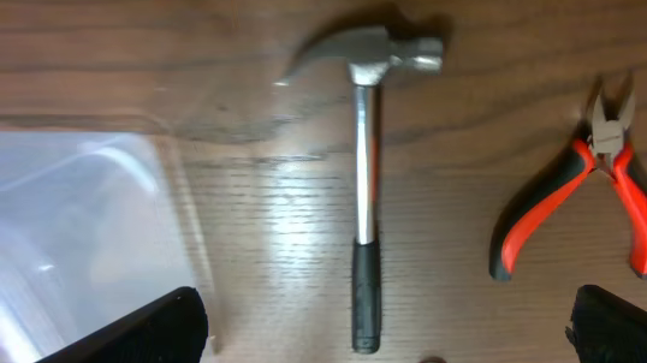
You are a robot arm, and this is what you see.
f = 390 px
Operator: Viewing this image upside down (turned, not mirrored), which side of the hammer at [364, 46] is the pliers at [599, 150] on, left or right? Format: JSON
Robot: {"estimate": "left"}
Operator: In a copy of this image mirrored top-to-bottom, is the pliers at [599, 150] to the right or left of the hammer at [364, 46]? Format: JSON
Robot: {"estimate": "right"}
